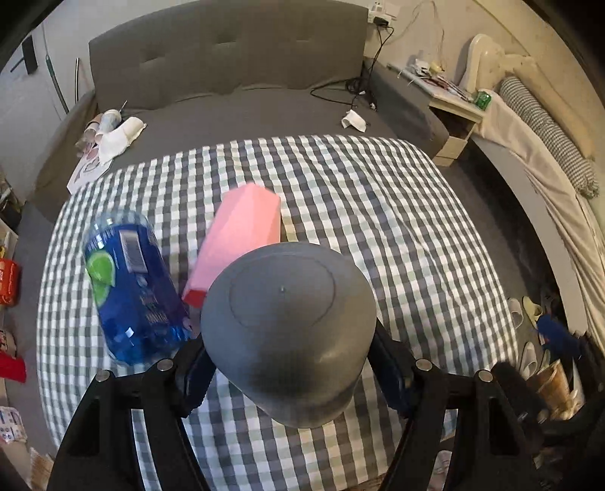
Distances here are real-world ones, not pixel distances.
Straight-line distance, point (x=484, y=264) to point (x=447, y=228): 73 millimetres.
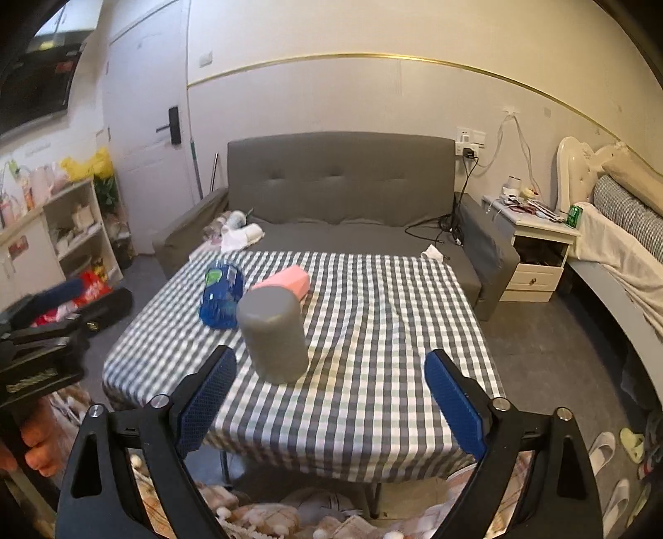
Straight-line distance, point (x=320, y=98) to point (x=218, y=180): 746 millimetres.
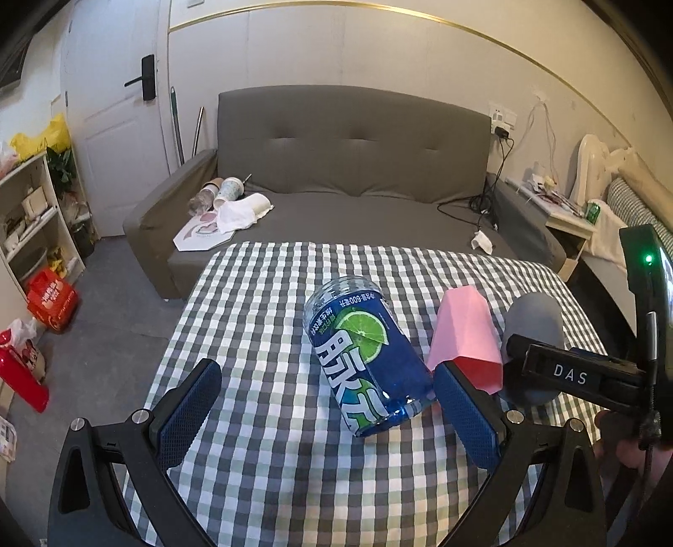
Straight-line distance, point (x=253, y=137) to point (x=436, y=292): 942 millimetres.
